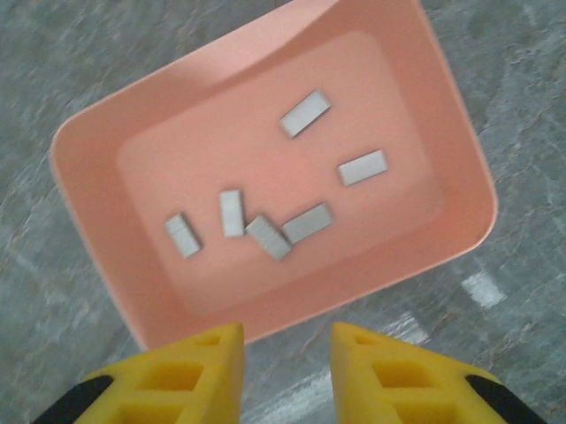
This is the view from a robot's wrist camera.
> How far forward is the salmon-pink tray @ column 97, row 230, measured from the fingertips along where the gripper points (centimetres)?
8.1 cm
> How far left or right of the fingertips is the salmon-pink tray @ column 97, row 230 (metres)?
left: 0.095 m
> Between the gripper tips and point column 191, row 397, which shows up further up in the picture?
the gripper tips
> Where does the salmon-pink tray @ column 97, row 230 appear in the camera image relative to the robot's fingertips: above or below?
above
